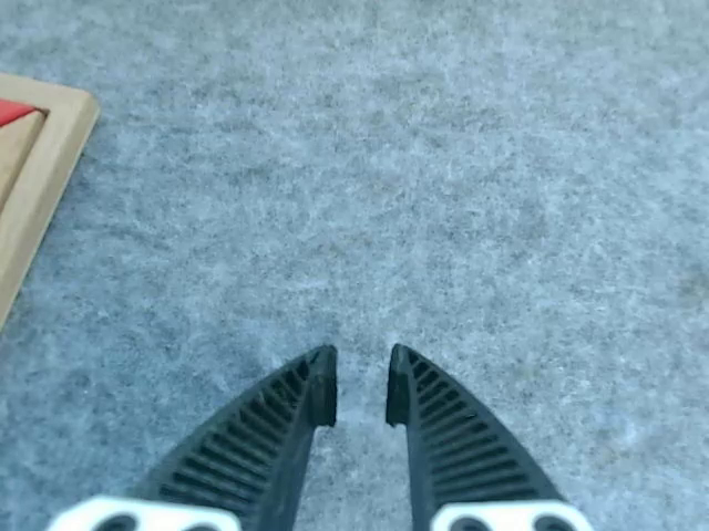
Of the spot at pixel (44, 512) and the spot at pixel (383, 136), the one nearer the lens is the spot at pixel (44, 512).
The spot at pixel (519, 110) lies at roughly 18.7 cm from the camera.
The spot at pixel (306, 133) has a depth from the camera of 18.0 cm.
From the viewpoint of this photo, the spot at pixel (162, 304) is 15.9 cm away.
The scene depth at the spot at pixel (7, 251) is 15.3 cm.
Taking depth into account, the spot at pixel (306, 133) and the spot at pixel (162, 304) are 7.7 cm apart.
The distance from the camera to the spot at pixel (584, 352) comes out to 16.0 cm.
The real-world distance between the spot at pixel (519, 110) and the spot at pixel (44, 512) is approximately 20.0 cm.
